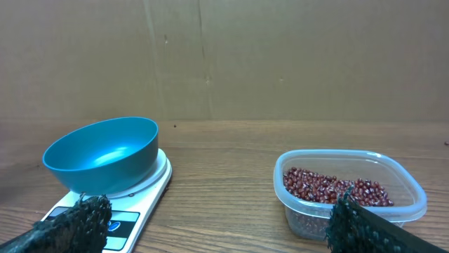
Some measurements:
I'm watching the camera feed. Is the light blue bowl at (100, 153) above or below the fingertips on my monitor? Above.
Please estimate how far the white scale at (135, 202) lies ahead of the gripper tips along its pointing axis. 7.4 in.
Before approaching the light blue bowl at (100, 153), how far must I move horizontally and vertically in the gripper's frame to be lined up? 9.0 in left; 5.9 in down.
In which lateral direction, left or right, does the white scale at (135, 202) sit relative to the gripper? Left.
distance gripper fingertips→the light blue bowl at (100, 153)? 15.6 in.
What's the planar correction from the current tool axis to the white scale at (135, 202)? 5.2 in left; 6.8 in down.
